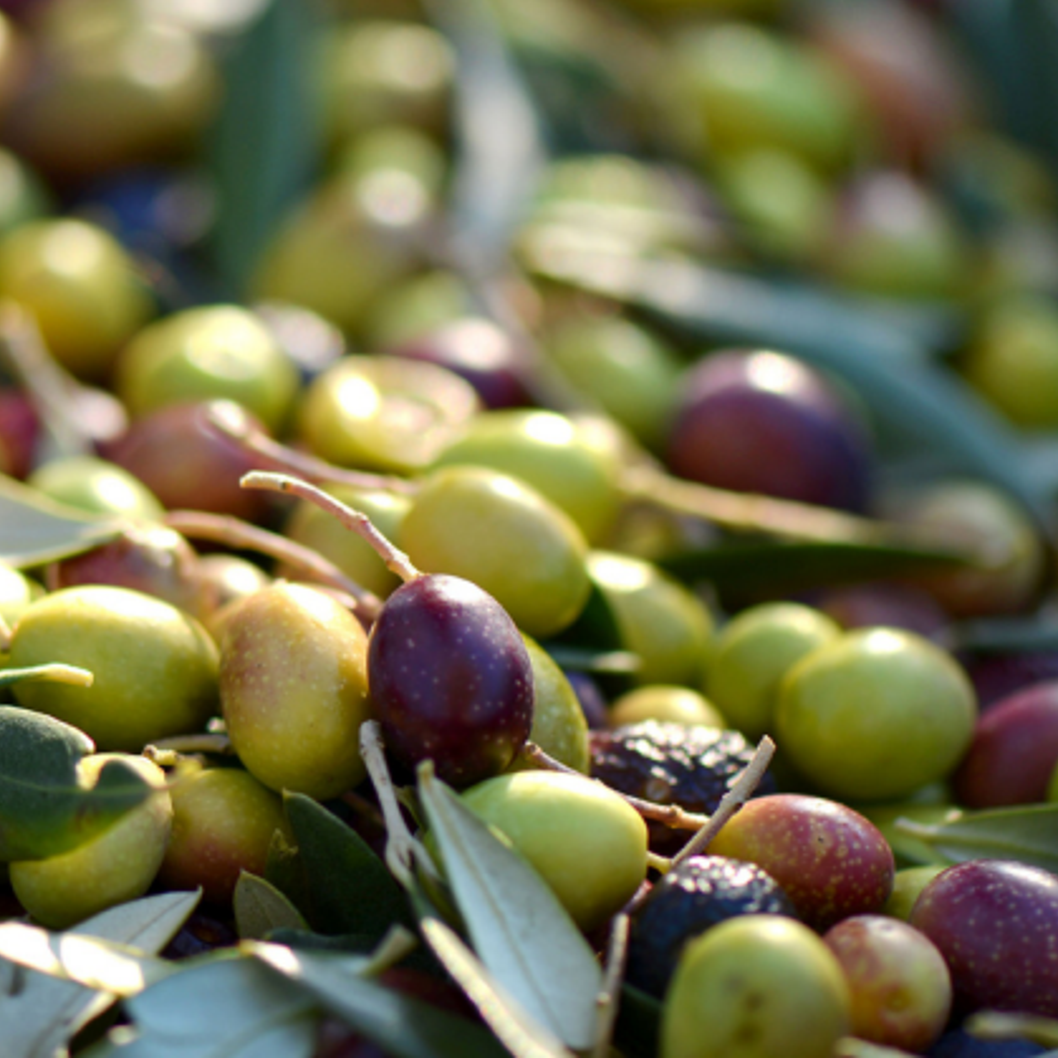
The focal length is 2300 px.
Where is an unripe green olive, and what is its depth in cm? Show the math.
Location: (296, 690)
Endpoints: (276, 584), (314, 796)
Size in the image = √((314 - 276)² + (796 - 584)²) = 215 px
Real size ≈ 1.9 cm
Distance = focal length · real size / size in the image = 2300 · 1.9 / 215 = 20.3 cm
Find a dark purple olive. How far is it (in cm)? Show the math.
Location: (450, 680)
Endpoints: (422, 576), (478, 781)
Size in the image = √((478 - 422)² + (781 - 576)²) = 213 px
Real size ≈ 1.9 cm
Distance = focal length · real size / size in the image = 2300 · 1.9 / 213 = 20.5 cm
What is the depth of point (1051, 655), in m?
0.261
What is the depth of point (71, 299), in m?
0.299
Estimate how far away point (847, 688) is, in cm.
22.8
